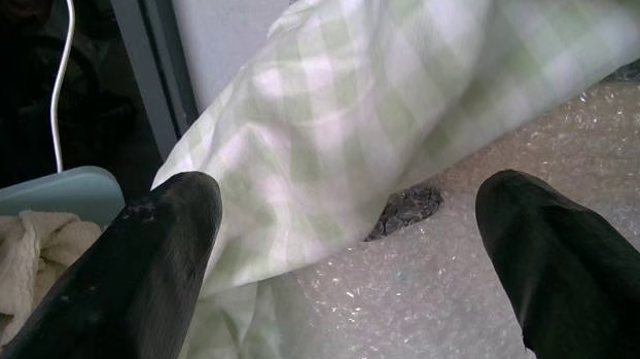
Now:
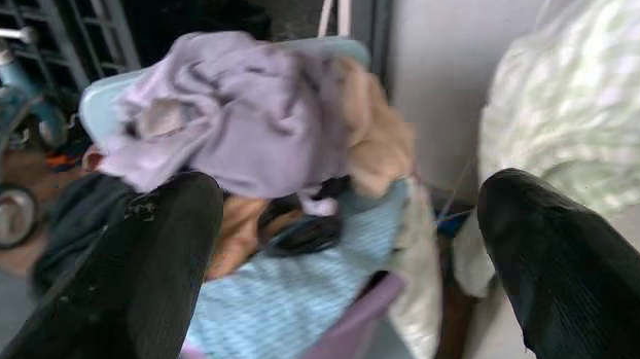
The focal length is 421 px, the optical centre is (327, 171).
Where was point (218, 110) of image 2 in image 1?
out of view
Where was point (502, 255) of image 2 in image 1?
on the gripper
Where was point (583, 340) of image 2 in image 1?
on the gripper
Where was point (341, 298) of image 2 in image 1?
out of view
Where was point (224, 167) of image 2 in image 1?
out of view
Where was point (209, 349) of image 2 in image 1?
out of view
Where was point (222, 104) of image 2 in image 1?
out of view
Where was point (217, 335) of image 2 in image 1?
out of view
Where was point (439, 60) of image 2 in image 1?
hidden
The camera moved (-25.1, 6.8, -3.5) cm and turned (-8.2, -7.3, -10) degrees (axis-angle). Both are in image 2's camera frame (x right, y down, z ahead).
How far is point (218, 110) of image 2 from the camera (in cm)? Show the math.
Match in image 1: out of view, so can't triangulate
Depth by eye ≈ 37.7 cm
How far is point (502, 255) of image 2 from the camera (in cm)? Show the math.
Match in image 1: it moves with the camera, so can't triangulate
Depth by eye ≈ 9.1 cm
